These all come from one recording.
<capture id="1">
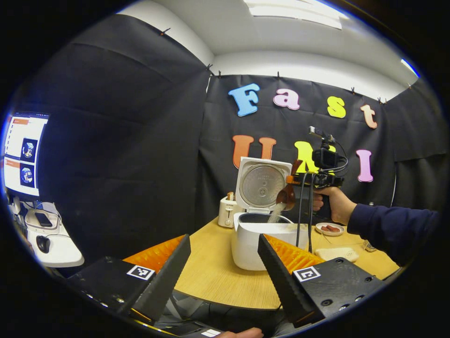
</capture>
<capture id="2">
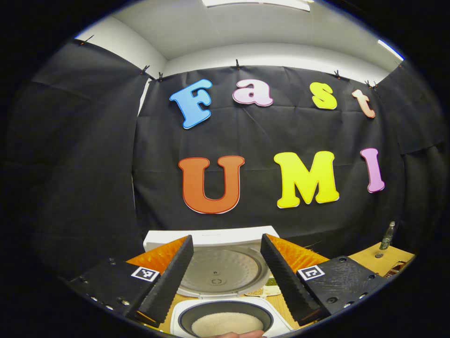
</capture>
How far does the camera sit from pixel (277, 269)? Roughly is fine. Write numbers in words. nine centimetres
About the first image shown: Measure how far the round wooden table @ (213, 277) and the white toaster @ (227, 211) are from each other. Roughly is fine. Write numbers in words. forty-three centimetres
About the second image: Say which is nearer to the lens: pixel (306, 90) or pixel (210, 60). pixel (306, 90)
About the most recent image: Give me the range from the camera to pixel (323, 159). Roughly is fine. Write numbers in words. sixty-six centimetres
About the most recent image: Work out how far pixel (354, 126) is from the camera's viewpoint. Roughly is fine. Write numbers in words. sixty-three centimetres
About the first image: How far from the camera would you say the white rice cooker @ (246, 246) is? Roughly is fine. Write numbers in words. thirty-three centimetres
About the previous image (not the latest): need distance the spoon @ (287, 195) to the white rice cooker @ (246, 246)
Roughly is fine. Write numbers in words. eighteen centimetres
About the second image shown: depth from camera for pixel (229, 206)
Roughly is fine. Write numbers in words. sixty-eight centimetres
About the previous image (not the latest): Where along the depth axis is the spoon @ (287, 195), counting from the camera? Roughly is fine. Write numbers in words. thirty-six centimetres
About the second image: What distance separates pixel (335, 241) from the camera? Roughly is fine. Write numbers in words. fifty-five centimetres
